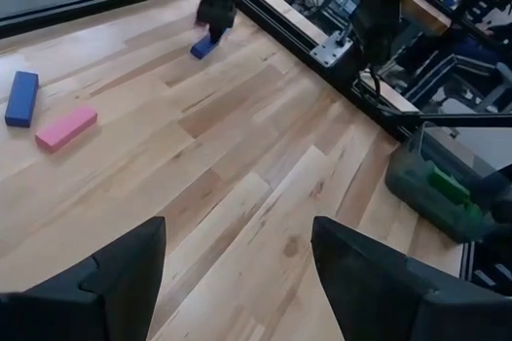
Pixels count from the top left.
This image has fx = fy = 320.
The pink block at pixel (54, 136) lands on which side, right or left, if the image is flipped side-to-side? Answer: Right.
If this photo were cut into a left photo and a right photo, which one, left or right, would the blue block at pixel (21, 101) mostly fit into? Answer: Left.
Nudging the blue block at pixel (21, 101) so it sits nearer the image's vertical centre line means moving it which way, right or left? Answer: Right.
Is the pink block at pixel (54, 136) closer to the image's left edge than to its right edge? Answer: Yes.
